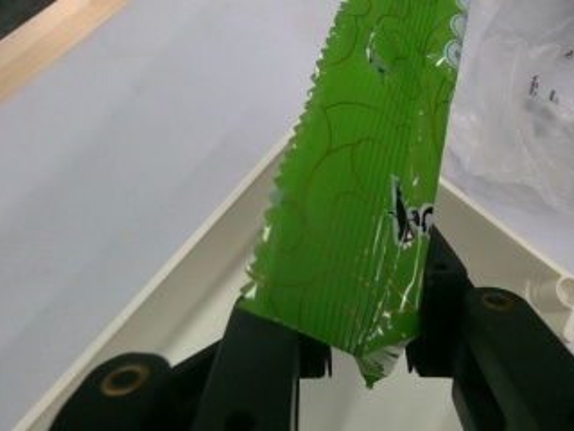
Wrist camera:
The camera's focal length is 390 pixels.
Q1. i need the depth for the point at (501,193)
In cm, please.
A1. Around 29.3 centimeters.

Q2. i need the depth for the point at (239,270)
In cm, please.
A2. Around 27.5 centimeters.

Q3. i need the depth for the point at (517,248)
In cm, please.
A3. Around 21.5 centimeters.

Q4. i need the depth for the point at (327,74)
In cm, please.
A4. Around 7.6 centimeters.

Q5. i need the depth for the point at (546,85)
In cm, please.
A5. Around 34.0 centimeters.

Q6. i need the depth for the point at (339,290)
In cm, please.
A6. Around 7.1 centimeters.

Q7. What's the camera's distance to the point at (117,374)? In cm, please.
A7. Around 6.3 centimeters.

